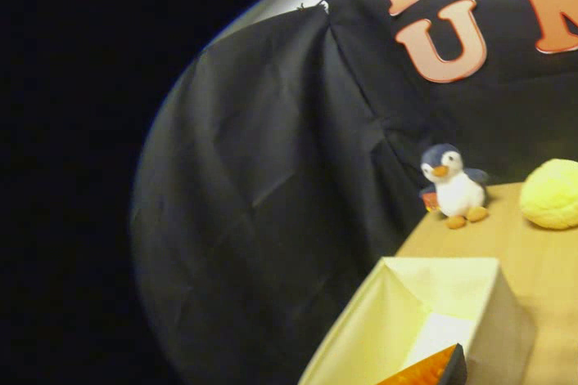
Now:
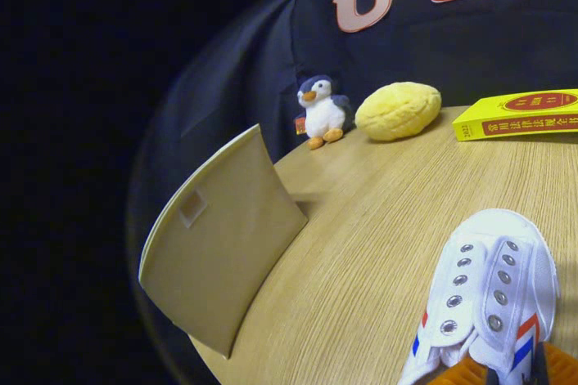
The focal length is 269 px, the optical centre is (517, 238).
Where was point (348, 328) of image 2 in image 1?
out of view
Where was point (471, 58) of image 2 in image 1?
out of view
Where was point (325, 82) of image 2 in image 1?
[454, 154]
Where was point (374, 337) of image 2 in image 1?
out of view
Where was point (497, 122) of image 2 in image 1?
out of view
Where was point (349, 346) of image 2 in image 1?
out of view
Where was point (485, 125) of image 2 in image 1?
out of view
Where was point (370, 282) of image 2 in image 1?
out of view
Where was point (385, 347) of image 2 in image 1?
out of view
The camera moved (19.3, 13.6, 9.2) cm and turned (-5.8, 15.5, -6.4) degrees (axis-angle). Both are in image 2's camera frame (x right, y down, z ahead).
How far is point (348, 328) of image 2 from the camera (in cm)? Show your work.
Match in image 1: out of view, so can't triangulate
Estimated depth ~ 18.2 cm
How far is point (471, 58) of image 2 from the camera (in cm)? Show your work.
Match in image 1: out of view, so can't triangulate
Estimated depth ~ 53.1 cm
